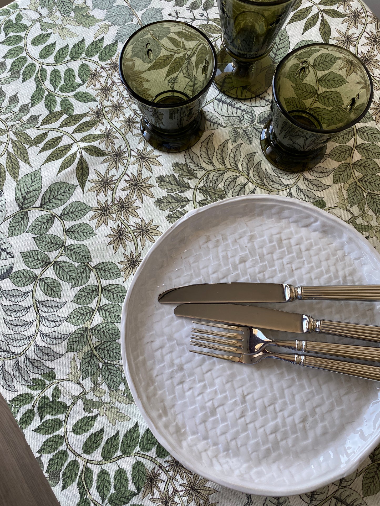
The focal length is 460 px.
1. What's the real length of the fork tine near (214, 346), longest dimension (inches)?
About 1.7 inches
2. When you look at this picture and think about how far things are from the camera, which would you say is nearer, the glass base near (287, 155) or the glass rim near (315, 129)?
The glass rim
3. What is the distance between the camera and the green glass tumbler near (168, 81) (inches)?
About 17.3 inches
4. Going by actual dimensions, which is the bigger object here, the serrated knife blade near (246, 317) or the glass base near (287, 155)?
The serrated knife blade
